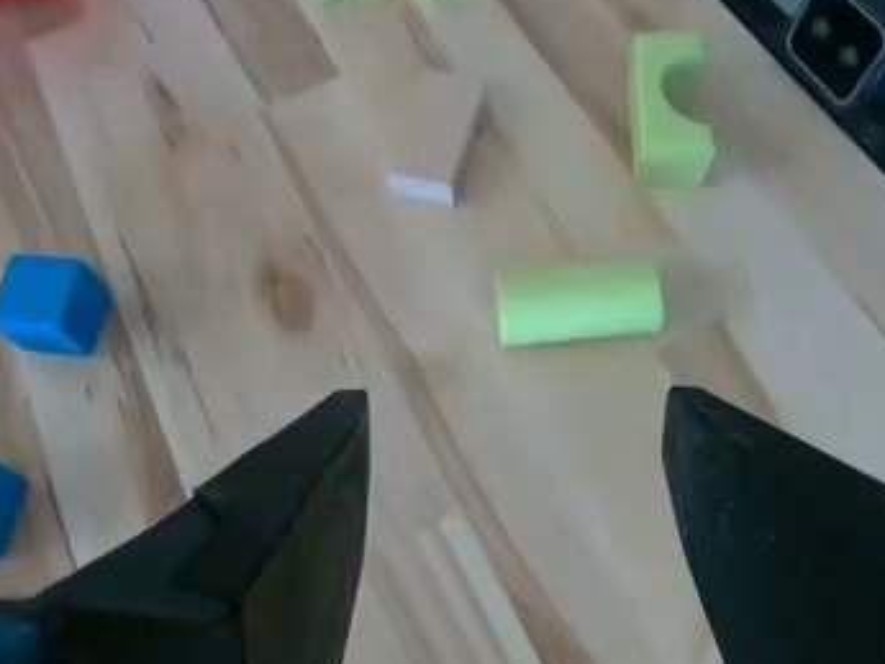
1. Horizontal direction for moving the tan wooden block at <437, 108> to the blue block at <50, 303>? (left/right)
left
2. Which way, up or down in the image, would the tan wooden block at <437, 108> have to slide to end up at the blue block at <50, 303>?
down
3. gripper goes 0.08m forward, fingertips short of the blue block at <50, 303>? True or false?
true
